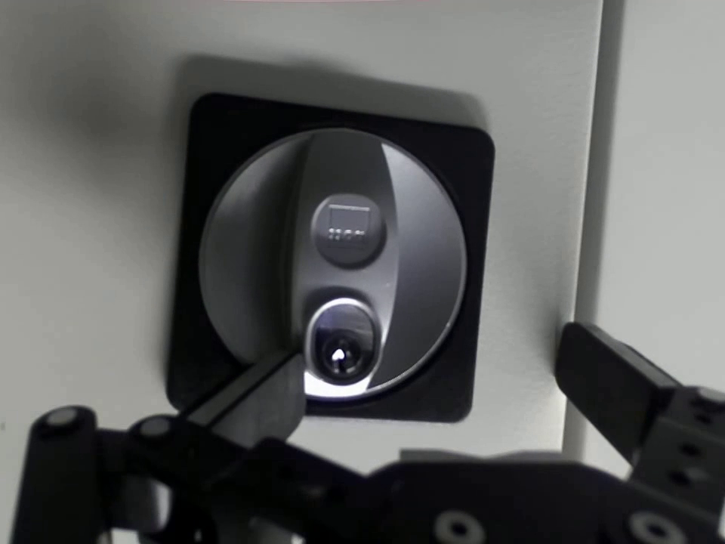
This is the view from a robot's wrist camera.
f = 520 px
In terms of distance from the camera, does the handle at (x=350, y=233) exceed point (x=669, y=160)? No.
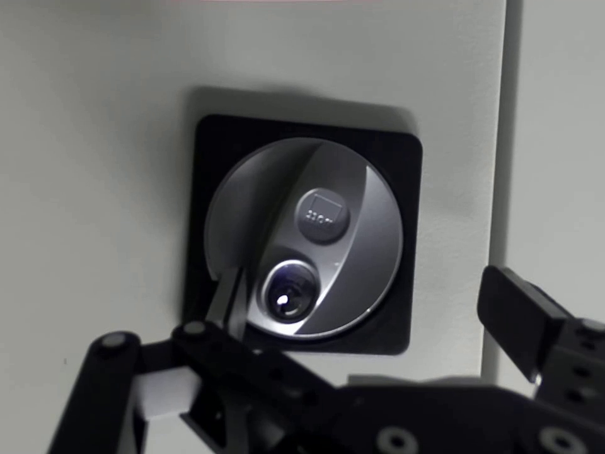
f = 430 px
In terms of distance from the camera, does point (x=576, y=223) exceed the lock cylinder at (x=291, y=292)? Yes.
